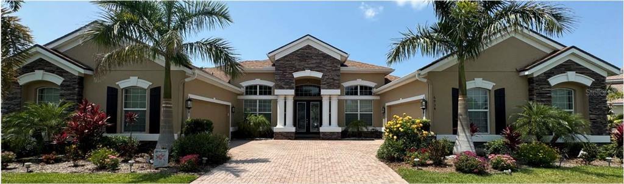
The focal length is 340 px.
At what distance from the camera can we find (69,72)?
1225 cm

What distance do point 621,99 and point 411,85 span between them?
22.3 m

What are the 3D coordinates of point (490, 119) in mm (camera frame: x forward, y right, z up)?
(12711, 6593, -1003)

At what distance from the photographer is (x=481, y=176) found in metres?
8.29

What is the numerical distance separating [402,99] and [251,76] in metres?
8.88

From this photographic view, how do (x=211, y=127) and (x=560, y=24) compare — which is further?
(x=211, y=127)

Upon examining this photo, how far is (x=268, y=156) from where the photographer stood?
453 inches

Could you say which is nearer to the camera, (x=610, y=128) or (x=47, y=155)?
(x=47, y=155)

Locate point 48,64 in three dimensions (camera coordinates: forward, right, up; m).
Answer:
(12.23, -9.38, 0.97)

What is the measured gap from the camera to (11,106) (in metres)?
12.2

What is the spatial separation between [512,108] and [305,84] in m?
11.1

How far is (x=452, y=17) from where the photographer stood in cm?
1039

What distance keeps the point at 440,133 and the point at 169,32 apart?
9649mm

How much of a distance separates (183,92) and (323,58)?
8392mm

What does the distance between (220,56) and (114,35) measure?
2921 millimetres

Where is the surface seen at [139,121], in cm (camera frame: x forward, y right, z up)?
(1259, -633, -108)

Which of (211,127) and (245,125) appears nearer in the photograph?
(211,127)

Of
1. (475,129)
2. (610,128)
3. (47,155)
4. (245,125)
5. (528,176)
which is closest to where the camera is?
(528,176)

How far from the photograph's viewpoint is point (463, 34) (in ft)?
32.4

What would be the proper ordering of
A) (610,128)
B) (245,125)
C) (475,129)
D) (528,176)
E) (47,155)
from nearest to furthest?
(528,176) → (47,155) → (475,129) → (610,128) → (245,125)

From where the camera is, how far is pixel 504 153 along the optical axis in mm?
10938

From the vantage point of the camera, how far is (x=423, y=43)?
10750 millimetres

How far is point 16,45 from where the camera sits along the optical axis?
9.67 m
